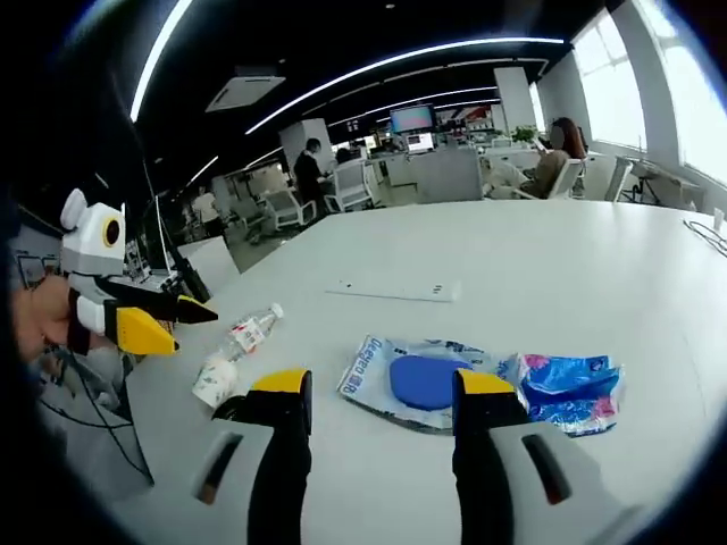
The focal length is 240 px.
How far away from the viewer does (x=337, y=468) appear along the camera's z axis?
7.48 inches

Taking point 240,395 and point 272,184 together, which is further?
point 272,184

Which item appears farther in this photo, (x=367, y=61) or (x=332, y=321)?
(x=367, y=61)

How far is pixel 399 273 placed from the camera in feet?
1.759

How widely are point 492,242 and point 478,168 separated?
1.073 m

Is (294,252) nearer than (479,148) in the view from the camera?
Yes

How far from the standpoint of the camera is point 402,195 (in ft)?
14.597

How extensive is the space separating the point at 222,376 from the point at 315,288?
1.034ft

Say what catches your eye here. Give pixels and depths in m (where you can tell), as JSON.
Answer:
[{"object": "packet", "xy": [568, 386]}, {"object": "wipes pack", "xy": [415, 380], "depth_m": 0.268}, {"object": "table", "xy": [511, 250], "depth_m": 0.492}, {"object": "bottle", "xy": [239, 346], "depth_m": 0.379}]

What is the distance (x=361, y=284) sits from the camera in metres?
0.534

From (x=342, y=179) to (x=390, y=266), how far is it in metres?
2.487

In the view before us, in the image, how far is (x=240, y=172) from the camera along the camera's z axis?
190.25 inches

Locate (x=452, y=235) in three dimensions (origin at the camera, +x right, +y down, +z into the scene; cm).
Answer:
(21.6, -8.3, 64.1)

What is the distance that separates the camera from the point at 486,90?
13.442 feet

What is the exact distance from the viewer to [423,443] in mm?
201

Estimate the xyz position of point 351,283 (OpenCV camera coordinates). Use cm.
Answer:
(-5.4, 4.1, 54.9)

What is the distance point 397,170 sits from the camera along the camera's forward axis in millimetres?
5037

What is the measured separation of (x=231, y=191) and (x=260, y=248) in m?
2.232
